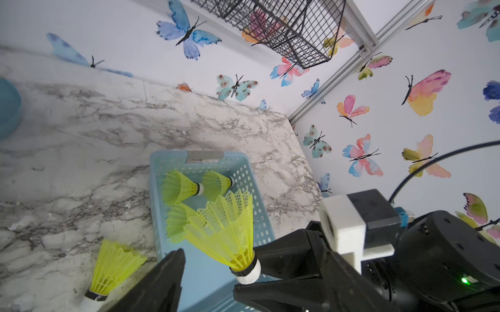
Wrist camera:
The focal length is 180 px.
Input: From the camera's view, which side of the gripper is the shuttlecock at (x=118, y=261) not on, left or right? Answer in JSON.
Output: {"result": "right"}
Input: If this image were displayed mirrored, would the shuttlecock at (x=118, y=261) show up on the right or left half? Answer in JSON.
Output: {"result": "right"}
